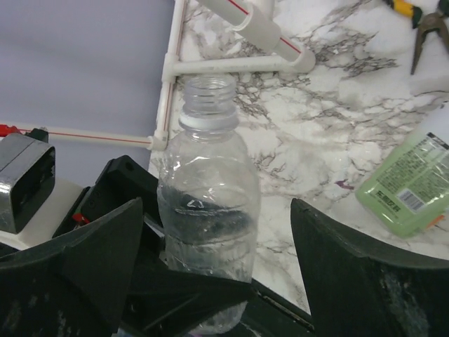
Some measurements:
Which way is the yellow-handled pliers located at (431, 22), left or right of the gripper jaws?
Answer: right
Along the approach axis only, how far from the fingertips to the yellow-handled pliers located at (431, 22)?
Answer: about 25.7cm
